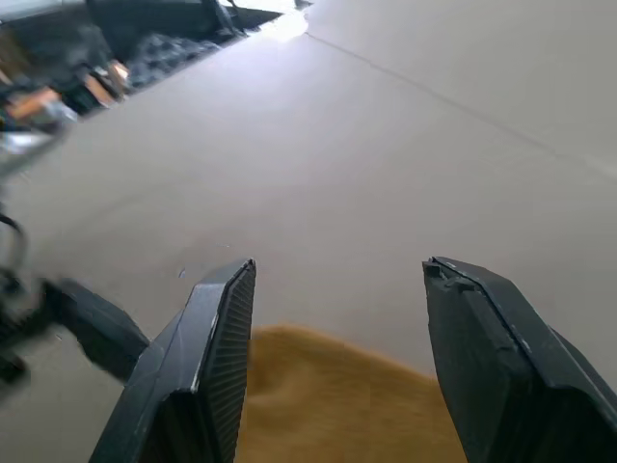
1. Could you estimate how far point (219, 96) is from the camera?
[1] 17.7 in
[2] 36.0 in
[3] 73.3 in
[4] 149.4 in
1
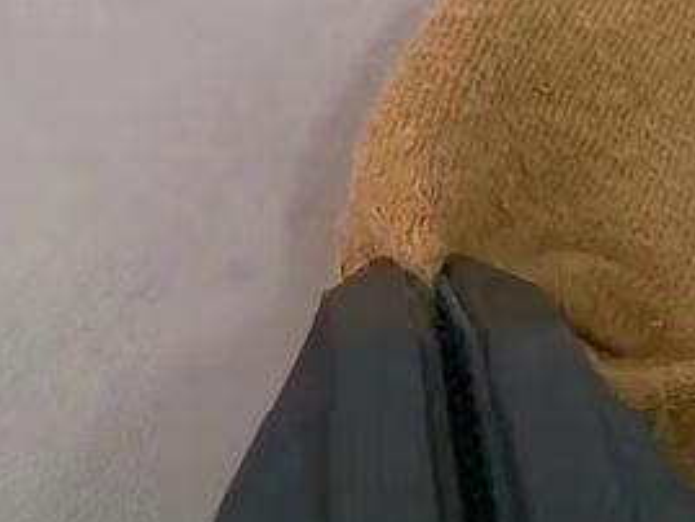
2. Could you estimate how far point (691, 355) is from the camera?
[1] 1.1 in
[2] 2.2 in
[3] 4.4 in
3
